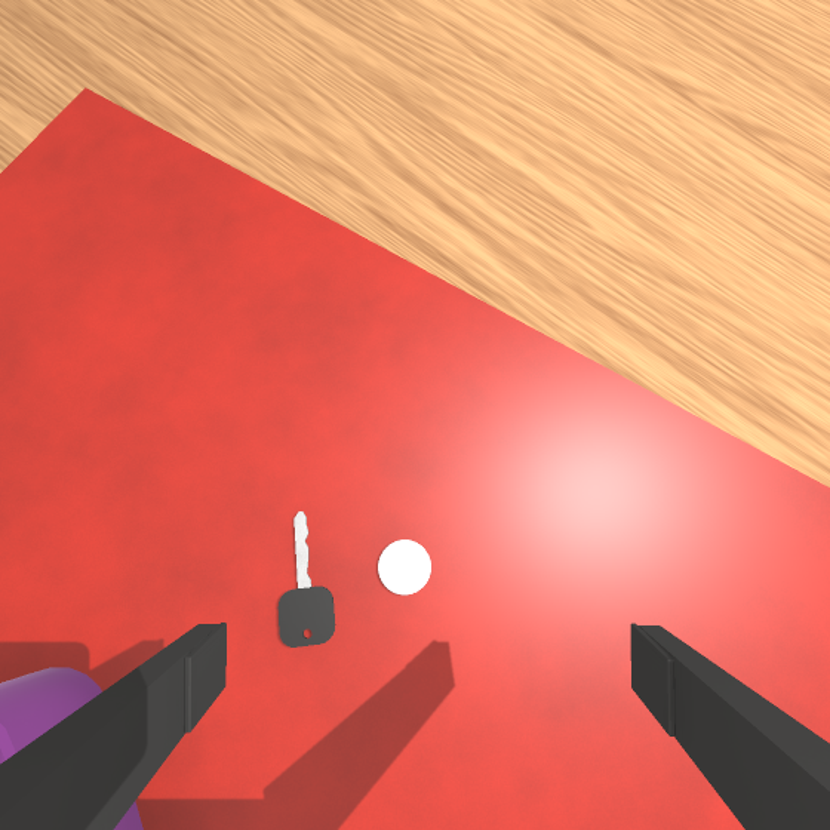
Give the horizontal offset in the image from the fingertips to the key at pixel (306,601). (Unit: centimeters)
5.3 centimetres left
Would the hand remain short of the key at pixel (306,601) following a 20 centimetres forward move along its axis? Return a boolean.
false
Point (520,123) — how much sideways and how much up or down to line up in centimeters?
5.6 centimetres right, then 24.2 centimetres up
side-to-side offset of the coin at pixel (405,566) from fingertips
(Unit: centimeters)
1.0 centimetres left
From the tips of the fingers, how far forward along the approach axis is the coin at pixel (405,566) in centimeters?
9.4 centimetres
